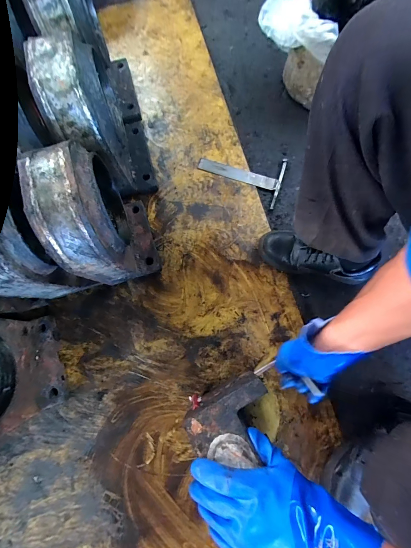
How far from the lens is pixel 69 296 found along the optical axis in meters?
0.658

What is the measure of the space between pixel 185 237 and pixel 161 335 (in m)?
0.255

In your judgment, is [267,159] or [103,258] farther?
[267,159]

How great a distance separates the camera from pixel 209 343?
63.1 cm

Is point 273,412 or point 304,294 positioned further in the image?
point 304,294

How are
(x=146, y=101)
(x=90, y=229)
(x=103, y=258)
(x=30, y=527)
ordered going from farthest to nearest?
(x=146, y=101), (x=30, y=527), (x=103, y=258), (x=90, y=229)

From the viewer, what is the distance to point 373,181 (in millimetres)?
336

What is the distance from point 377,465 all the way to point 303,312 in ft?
1.020

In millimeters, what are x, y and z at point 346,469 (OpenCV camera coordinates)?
(288, 399, 534)

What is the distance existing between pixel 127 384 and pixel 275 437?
35.6cm

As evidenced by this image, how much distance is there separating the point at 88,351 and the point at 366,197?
0.644 metres

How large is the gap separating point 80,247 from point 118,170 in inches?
10.30

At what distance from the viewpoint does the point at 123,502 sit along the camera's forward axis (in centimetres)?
56.5

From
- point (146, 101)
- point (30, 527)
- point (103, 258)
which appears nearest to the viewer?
point (103, 258)

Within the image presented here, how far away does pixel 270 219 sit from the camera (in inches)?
27.66

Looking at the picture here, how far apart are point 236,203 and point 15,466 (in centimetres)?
81.2

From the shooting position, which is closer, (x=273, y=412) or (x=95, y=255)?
(x=95, y=255)

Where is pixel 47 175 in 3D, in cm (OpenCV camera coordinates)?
(-23.5, -14.6, 38.9)

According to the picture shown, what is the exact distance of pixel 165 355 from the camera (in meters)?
0.623

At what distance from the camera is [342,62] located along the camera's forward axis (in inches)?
10.29

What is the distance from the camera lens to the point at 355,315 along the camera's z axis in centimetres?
37.4

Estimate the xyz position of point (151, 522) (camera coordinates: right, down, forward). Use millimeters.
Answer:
(-114, 529, 555)

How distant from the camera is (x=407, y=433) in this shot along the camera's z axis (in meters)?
0.470
